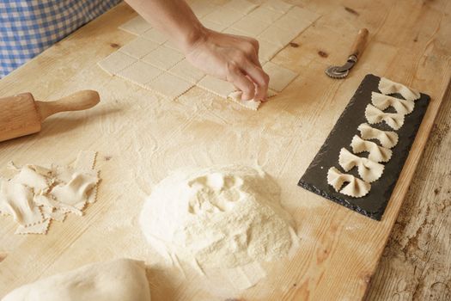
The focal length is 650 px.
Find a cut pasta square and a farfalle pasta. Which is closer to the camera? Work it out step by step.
Cut pasta square: at (169, 85), depth ≈ 99.8 cm
Farfalle pasta: at (350, 187), depth ≈ 84.3 cm
Comparison: 84.3 < 99.8
Closer to the camera: farfalle pasta
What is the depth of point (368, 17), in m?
1.191
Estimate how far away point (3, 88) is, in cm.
96.1
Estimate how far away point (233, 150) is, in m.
0.899
